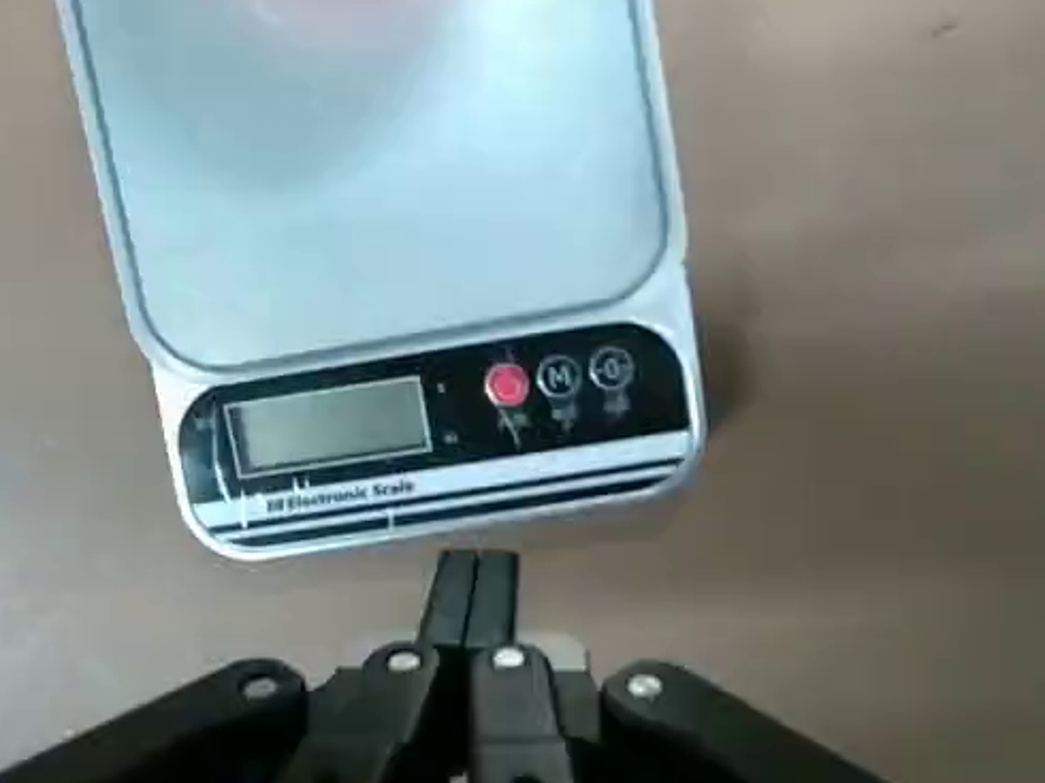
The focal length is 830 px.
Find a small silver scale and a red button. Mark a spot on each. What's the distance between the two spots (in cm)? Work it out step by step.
Small silver scale: pixel (387, 178), depth ≈ 20.7 cm
Red button: pixel (506, 380), depth ≈ 22.7 cm
Difference across the image ≈ 6.0 cm
Depth difference = 22.7 − 20.7 = 2.0 cm
Straight-line distance = √(difference across the image² + depth difference²) = √(6.0² + 2.0²) = 6.3 cm
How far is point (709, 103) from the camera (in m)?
0.242
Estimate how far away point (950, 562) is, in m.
0.259
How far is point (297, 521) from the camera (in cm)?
23.0
